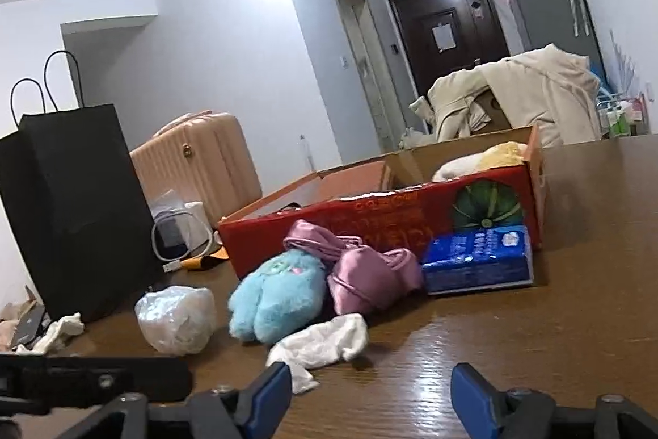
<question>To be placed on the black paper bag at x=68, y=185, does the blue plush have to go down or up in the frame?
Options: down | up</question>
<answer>up</answer>
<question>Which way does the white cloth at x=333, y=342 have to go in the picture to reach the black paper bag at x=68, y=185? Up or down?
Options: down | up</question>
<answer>up</answer>
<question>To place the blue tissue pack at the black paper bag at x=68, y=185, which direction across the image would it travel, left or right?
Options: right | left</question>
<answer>left</answer>
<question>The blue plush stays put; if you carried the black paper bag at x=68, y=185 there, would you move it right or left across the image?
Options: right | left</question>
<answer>right</answer>
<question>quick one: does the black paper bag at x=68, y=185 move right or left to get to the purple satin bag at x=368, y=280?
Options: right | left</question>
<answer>right</answer>
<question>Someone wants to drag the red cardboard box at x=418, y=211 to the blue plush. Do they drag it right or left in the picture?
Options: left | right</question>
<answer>left</answer>
